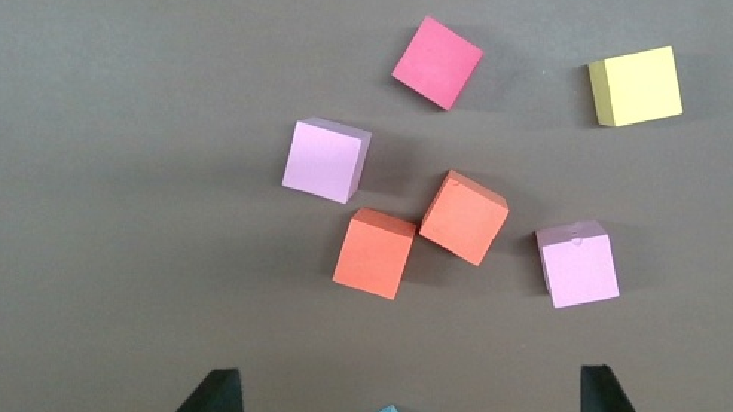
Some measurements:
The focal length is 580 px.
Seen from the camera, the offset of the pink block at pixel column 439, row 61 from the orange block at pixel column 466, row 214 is 23 mm left, 133 mm up and 14 mm back.
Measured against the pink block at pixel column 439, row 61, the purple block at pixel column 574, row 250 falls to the right in the image.
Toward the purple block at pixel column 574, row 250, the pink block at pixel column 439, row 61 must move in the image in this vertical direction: down.
